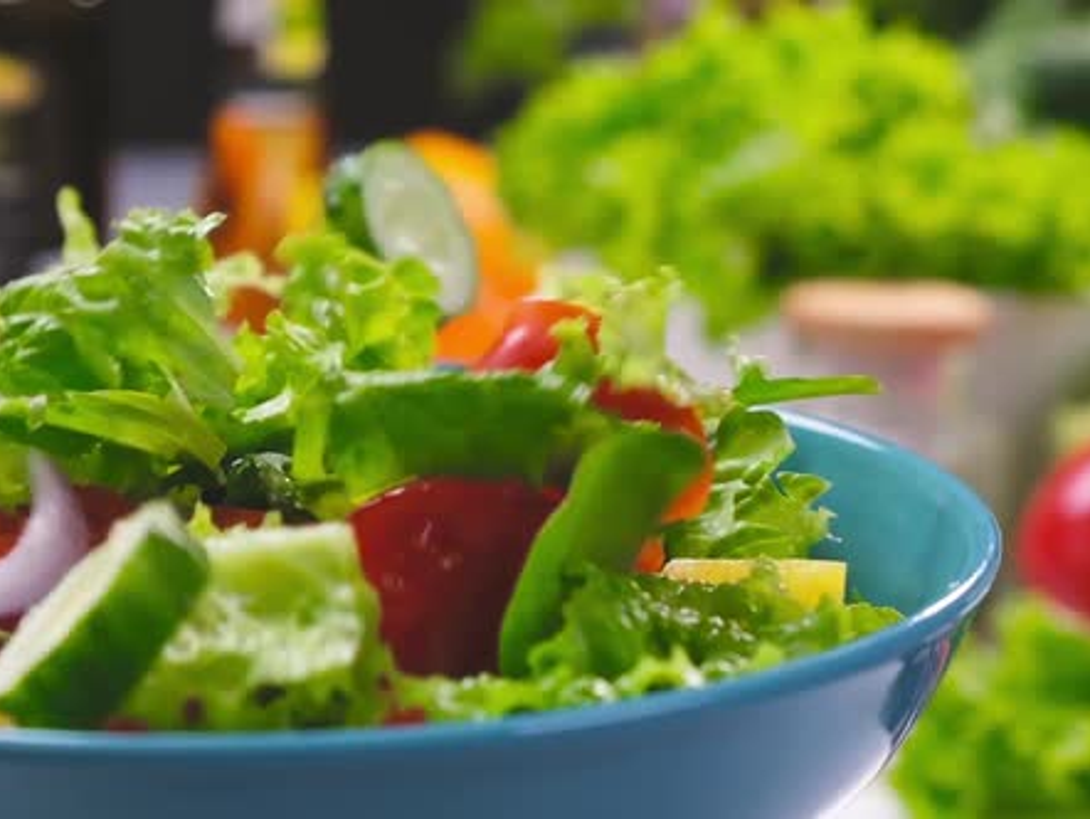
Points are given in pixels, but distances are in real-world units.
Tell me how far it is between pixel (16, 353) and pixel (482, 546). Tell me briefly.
roughly 8.7 centimetres
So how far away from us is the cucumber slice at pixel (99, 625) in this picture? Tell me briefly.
The depth is 44.8 centimetres.
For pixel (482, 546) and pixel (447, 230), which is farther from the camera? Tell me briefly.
Pixel (447, 230) is further.
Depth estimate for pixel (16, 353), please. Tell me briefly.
52.0 centimetres, roughly.
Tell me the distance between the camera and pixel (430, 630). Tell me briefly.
It's about 48.6 centimetres away.
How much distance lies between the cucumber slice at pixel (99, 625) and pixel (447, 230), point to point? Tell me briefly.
Somewhere around 18.1 centimetres.
